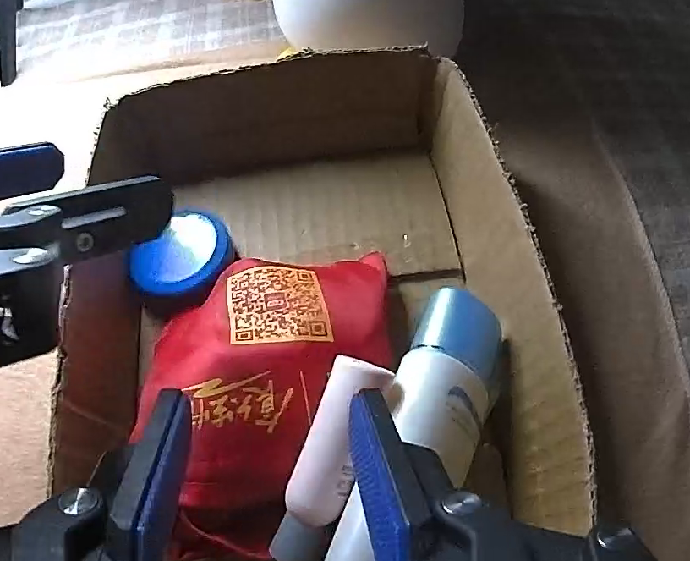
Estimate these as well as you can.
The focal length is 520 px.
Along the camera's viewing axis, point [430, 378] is 6.6 inches out.
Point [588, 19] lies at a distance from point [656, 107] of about 4.1 inches.
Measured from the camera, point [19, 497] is 7.9 inches away.
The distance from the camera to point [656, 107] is 12.2 inches.
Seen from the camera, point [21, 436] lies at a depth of 8.5 inches.
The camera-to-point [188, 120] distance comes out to 9.8 inches.
